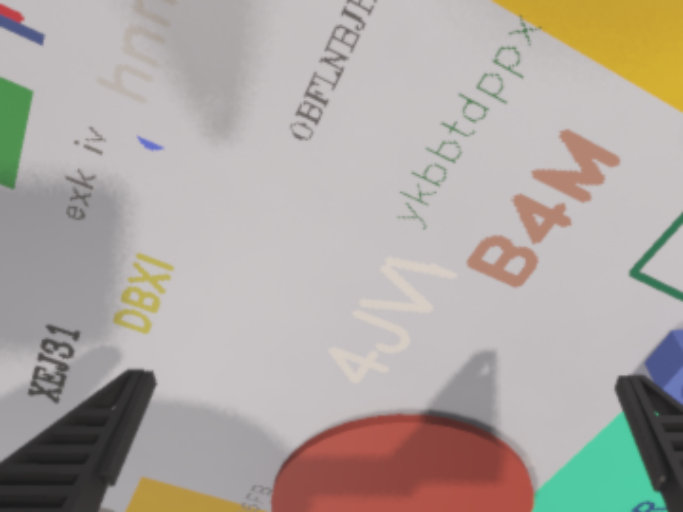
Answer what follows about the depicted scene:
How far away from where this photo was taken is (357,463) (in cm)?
22.2

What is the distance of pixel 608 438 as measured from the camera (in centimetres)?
21.5

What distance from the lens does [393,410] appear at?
0.211m

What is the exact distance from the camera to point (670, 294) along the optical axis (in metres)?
0.178

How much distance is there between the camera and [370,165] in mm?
160

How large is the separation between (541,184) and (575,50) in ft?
0.115

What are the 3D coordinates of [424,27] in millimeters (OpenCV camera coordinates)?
(19, -52, 140)

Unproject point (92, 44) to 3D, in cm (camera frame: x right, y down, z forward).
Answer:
(-5.7, -4.8, 14.7)

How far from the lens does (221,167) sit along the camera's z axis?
16.3cm

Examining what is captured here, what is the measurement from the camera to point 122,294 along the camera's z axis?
0.617ft

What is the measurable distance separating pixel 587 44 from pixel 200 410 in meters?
0.164

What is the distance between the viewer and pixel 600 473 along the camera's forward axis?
0.225 meters

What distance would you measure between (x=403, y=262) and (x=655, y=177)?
7.1 cm

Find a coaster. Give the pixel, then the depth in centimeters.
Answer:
(403, 497), 23.2 centimeters
